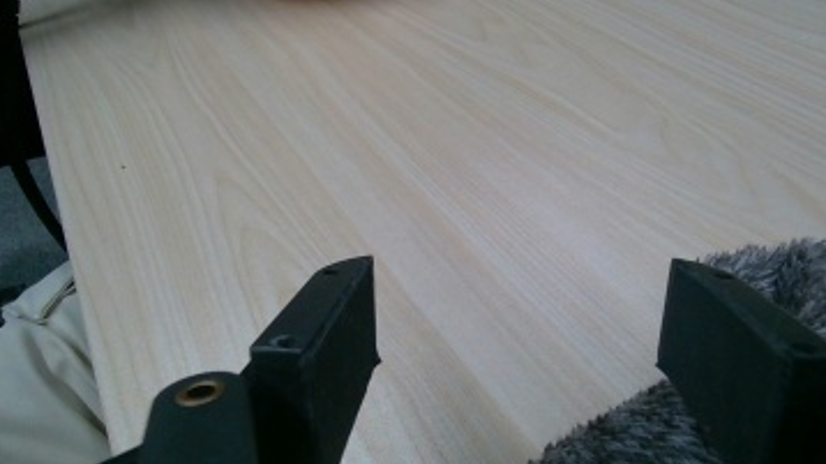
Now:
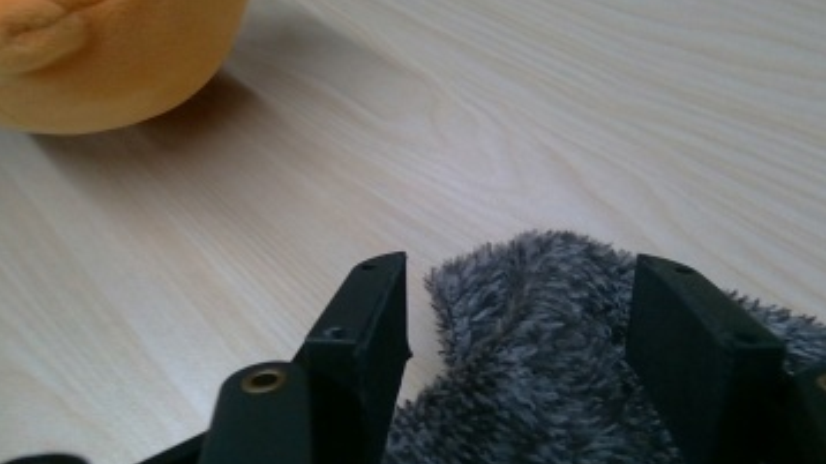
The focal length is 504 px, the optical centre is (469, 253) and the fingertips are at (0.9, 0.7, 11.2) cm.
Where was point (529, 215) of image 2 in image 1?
[769, 233]
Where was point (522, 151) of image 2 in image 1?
[757, 175]
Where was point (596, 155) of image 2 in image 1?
out of view
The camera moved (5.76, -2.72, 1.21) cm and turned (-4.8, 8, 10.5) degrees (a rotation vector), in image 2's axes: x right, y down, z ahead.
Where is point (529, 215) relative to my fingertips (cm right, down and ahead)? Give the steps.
Match in image 1: (769, 233)
Lens distortion: small
Corrected for the turn = (769, 233) rotated by (4.8, -8, -10.5) degrees = (672, 148)
Parallax in x = 672 - 529 = 143 px
Pixels from centre = 672 - 469 = 203 px
Depth = (focal length × move right - pixels from centre × move ahead) / parallax = (504 × 5.76 - 203 × 1.21) / 143 = (2903.04 - 245.63) / 143 = 2657.41 / 143 = 18.6 cm
Right of the camera = (x - centre x) × depth / focal length = (529 - 469) × 18.6 / 504 = 2.2 cm
Down from the camera = (y - centre y) × depth / focal length = (215 - 253) × 18.6 / 504 = -1.4 cm
From the fingertips = (right, down, depth) - fingertips = (2.2, -1.4, 18.6) - (0.9, 0.7, 11.2) = (1.3, -2.1, 7.4) cm
Between the fingers? no
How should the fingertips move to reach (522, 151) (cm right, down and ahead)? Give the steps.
Match in image 1: (757, 175)
Lens distortion: small
Corrected for the turn = (757, 175) rotated by (4.8, -8, -10.5) degrees = (654, 95)
Parallax in x = 654 - 522 = 132 px
Pixels from centre = 654 - 469 = 185 px
Depth = (focal length × move right - pixels from centre × move ahead) / parallax = (504 × 5.76 - 185 × 1.21) / 132 = (2903.04 - 223.85) / 132 = 2679.19 / 132 = 20.3 cm
Right of the camera = (x - centre x) × depth / focal length = (522 - 469) × 20.3 / 504 = 2.1 cm
Down from the camera = (y - centre y) × depth / focal length = (151 - 253) × 20.3 / 504 = -4.1 cm
From the fingertips = (right, down, depth) - fingertips = (2.1, -4.1, 20.3) - (0.9, 0.7, 11.2) = (1.2, -4.8, 9.1) cm
Between the fingers? no
